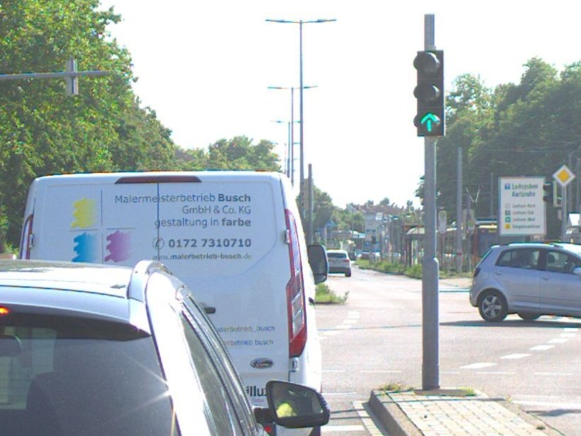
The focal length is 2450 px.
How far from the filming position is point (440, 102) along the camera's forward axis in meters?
23.0

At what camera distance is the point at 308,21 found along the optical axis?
78.3 meters

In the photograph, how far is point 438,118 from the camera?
2308 cm

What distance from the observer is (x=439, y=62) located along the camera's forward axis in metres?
23.0

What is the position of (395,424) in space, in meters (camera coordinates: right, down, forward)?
(0.87, 1.70, 20.42)

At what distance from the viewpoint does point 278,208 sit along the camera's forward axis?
1485cm

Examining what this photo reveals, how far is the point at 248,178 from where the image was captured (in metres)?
14.8

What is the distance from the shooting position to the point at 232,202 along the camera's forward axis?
14.8 m

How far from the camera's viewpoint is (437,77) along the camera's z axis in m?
23.1

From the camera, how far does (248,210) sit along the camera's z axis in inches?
583
